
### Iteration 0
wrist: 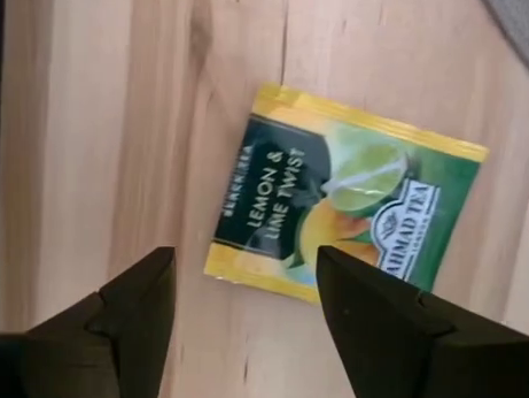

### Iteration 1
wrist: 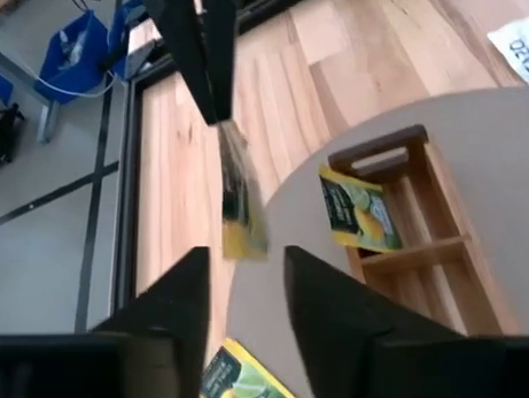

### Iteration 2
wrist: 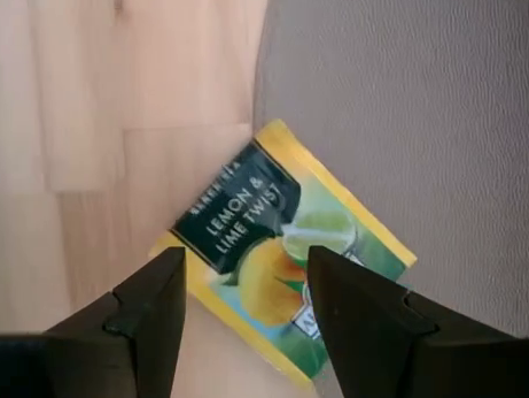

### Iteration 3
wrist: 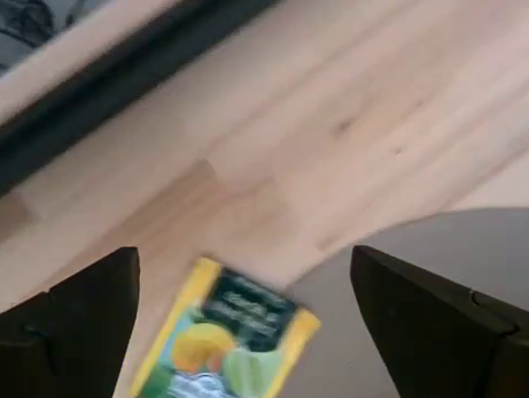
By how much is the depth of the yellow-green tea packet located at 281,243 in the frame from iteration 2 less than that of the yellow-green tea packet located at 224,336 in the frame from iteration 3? 0.039 m.
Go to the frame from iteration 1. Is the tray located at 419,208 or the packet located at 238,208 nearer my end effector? The packet.
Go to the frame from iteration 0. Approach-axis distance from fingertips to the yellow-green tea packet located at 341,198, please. 0.020 m.
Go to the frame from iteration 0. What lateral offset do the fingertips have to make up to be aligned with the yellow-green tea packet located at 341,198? 0.032 m right.
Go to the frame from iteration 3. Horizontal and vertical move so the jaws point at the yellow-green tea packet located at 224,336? 0.006 m left, 0.061 m down.
